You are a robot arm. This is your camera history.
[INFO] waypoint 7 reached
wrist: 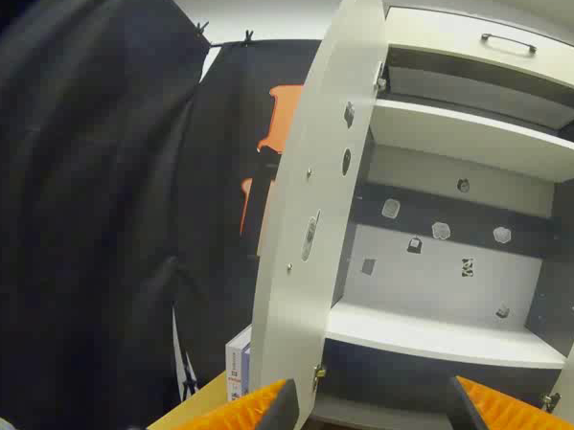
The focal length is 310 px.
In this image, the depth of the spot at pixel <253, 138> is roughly 67.8 cm.
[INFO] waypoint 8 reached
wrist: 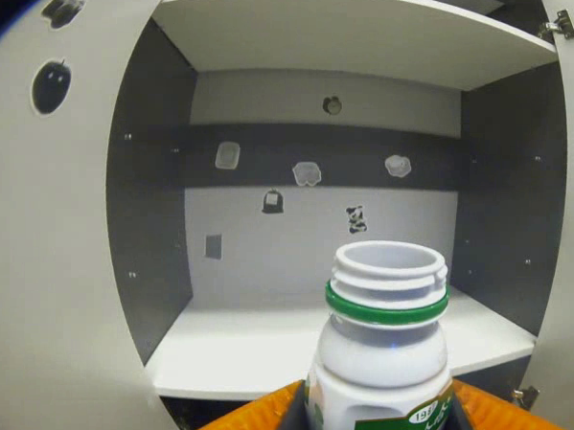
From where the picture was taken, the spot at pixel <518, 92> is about 33.9 cm away.
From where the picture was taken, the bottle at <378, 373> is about 7.4 cm away.
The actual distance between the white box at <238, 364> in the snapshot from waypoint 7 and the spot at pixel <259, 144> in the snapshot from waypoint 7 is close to 51.6 cm.
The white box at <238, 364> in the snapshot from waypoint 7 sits 30.2 cm from the camera.
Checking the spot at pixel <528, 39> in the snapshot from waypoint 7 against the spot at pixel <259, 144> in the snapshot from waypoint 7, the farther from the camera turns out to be the spot at pixel <259, 144> in the snapshot from waypoint 7.
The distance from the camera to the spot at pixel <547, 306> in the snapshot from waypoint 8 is 25.6 cm.
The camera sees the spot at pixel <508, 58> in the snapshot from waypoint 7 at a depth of 23.4 cm.
